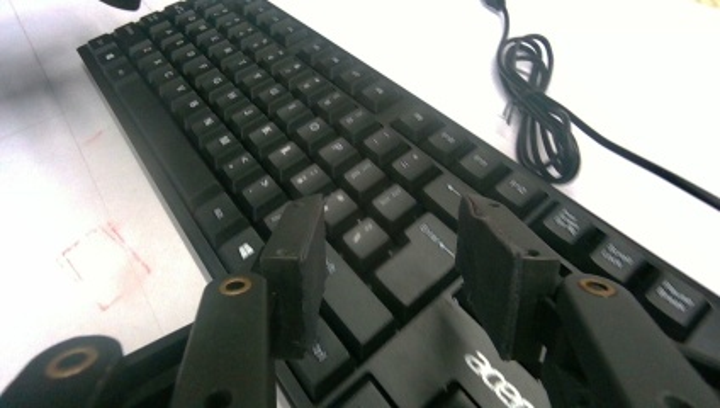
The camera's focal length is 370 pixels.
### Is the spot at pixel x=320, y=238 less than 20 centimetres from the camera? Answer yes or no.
yes

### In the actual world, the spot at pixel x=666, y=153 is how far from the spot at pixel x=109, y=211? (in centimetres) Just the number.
28.0

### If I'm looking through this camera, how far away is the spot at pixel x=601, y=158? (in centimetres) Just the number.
18.3

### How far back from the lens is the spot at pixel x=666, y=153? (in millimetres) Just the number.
183

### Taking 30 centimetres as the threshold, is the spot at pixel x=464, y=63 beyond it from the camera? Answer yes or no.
no

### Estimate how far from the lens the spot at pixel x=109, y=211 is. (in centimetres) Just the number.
18.4

